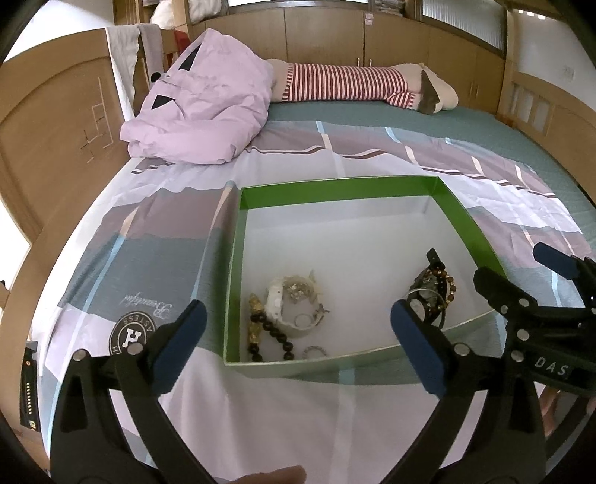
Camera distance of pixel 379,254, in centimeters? 27.8cm
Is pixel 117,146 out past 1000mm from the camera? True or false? false
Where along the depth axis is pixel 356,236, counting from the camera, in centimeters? 29.9cm
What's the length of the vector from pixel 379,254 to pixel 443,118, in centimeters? 82.2cm
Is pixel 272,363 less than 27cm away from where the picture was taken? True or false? true
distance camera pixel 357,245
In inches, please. 11.4in
